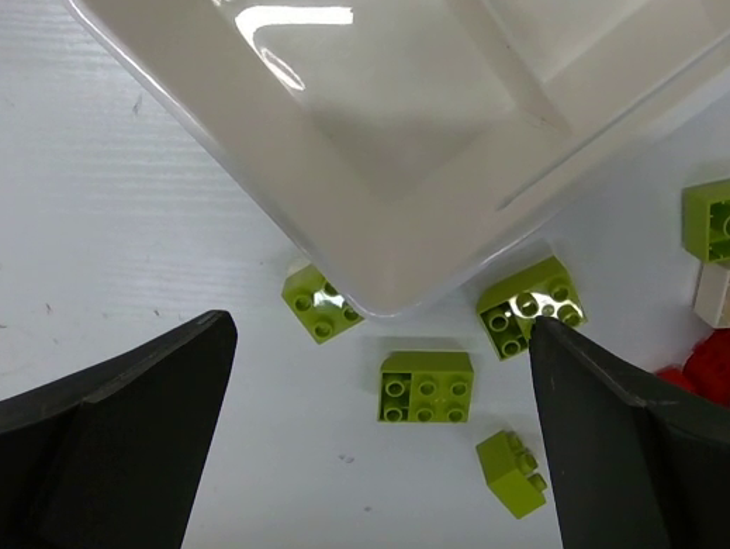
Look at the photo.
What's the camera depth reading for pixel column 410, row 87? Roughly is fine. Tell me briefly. About 0.24 meters.
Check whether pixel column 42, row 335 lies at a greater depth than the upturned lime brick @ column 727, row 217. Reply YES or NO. YES
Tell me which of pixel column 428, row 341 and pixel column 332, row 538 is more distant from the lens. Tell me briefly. Pixel column 332, row 538 is further away.
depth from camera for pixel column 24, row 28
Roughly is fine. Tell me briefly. Depth: 0.23 meters.
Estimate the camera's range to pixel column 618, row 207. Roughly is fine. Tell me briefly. About 0.26 meters from the camera.
